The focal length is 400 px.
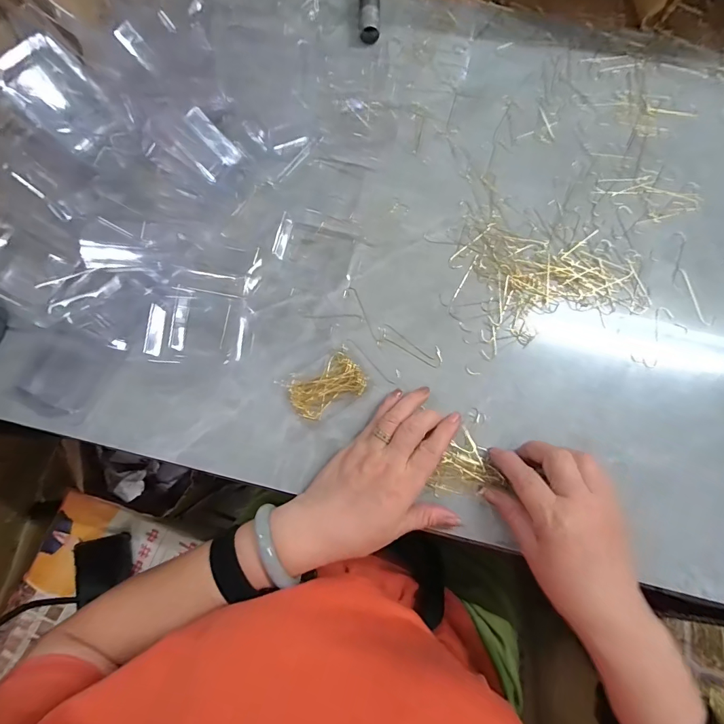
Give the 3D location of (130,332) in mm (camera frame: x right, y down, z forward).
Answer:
(-219, -28, 375)

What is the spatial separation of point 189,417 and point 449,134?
403 mm

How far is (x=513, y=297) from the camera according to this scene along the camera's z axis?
1.274ft

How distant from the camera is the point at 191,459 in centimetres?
35.8

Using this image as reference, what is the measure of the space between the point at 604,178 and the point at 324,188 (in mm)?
299

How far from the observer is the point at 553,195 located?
418 millimetres

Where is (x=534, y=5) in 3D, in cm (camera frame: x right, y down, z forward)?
(21.2, -43.9, 48.8)

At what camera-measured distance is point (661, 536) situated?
1.148 feet

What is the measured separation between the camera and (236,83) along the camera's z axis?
42.9 cm

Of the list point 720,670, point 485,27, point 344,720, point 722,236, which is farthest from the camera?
point 720,670

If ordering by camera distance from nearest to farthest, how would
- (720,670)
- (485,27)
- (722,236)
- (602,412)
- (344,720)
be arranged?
(344,720), (602,412), (722,236), (485,27), (720,670)

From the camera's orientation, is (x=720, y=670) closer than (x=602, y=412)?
No

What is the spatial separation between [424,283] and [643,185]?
0.857 ft

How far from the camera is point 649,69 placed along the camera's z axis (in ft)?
1.506

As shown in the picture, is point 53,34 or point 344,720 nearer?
point 344,720

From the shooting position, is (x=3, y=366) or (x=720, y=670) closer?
(x=3, y=366)

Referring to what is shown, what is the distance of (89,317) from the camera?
14.62 inches

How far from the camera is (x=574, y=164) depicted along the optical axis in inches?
16.83

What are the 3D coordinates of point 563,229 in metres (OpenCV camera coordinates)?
(0.208, -0.136, 0.409)

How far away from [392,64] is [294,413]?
416 millimetres

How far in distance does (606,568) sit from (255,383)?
1.029 ft

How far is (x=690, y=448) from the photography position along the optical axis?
1.199ft

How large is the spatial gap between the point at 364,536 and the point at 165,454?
195 mm
